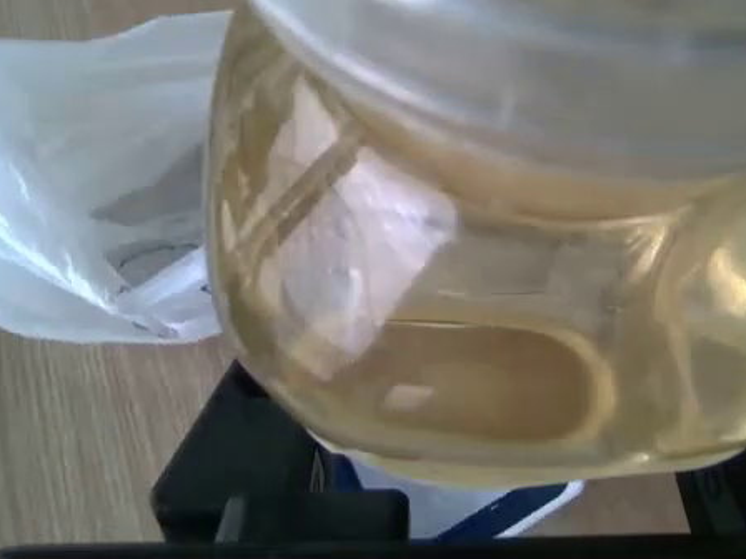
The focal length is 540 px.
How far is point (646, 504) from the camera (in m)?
0.288
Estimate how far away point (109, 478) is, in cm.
25.5
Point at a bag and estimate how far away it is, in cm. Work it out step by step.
Location: (62, 123)
Edges: (70, 42), (70, 340)
Span in the image = 340 - 42 = 298 px
Physical span ≈ 16.8 cm
Depth = focal length · physical span / span in the image = 540 · 16.8 / 298 = 30.4 cm
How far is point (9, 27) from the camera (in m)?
0.405
